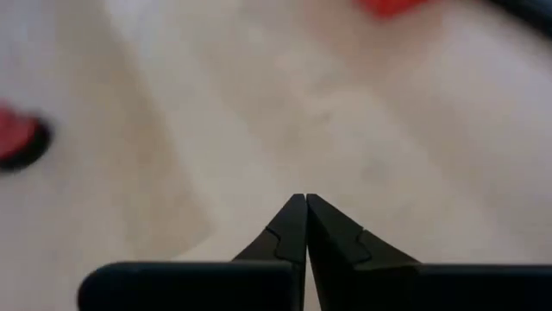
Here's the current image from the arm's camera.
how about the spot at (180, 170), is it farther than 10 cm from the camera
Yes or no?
yes
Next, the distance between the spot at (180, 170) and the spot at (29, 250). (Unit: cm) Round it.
9 cm
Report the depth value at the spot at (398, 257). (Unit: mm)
60 mm
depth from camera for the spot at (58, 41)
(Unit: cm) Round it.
24 cm
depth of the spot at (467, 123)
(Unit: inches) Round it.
8 in
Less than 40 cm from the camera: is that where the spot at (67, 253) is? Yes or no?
yes
